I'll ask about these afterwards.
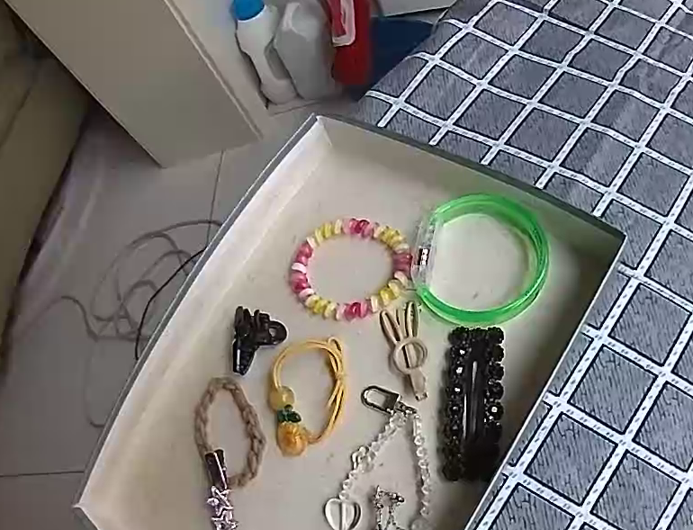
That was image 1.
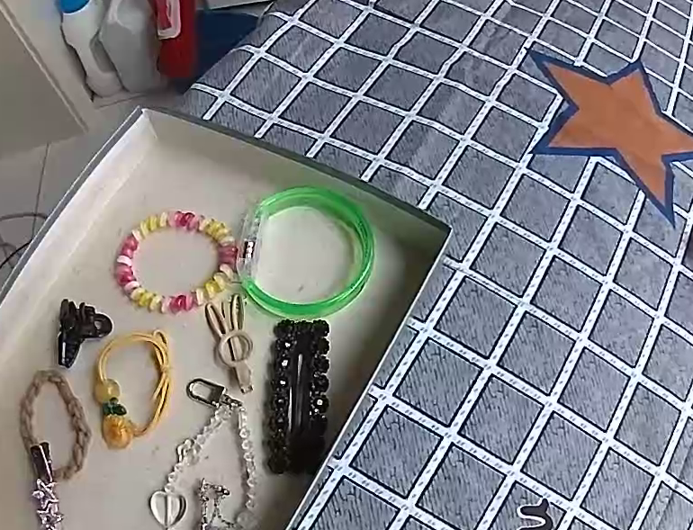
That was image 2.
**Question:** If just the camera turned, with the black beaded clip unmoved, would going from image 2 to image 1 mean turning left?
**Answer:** yes

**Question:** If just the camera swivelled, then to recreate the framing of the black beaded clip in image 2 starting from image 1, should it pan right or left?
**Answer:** right

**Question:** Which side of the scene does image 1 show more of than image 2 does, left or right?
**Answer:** left

